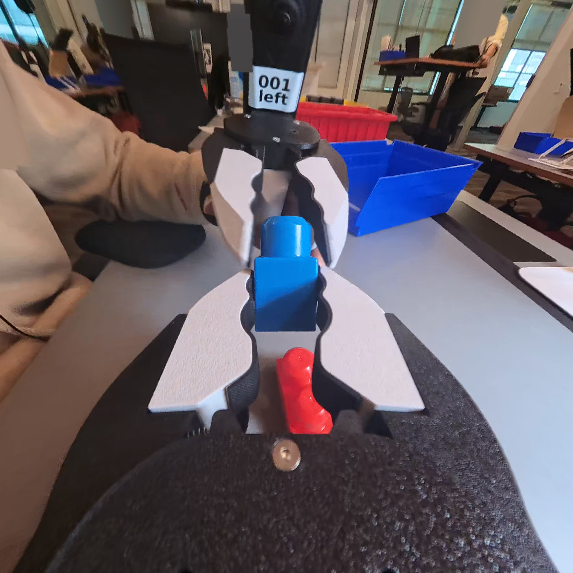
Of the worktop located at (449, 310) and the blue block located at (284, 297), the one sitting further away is the worktop.
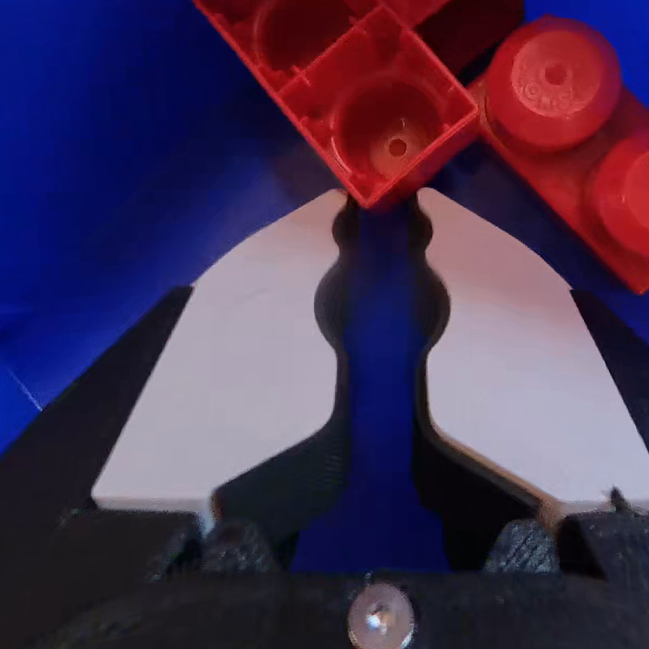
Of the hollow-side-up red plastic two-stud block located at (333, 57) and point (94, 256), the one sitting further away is point (94, 256).
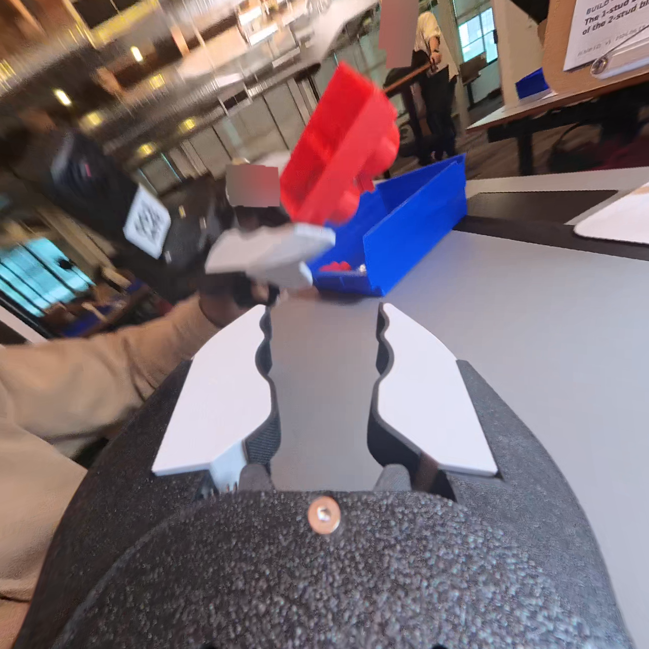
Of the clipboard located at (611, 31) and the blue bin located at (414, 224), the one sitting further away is the blue bin.
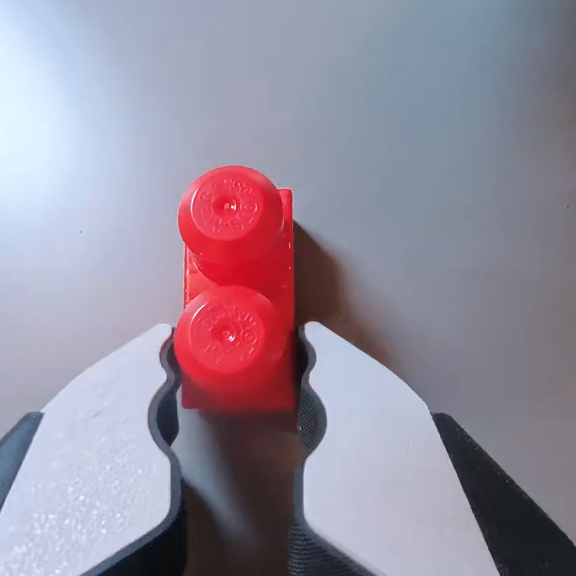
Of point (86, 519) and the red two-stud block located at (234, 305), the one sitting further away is the red two-stud block located at (234, 305).
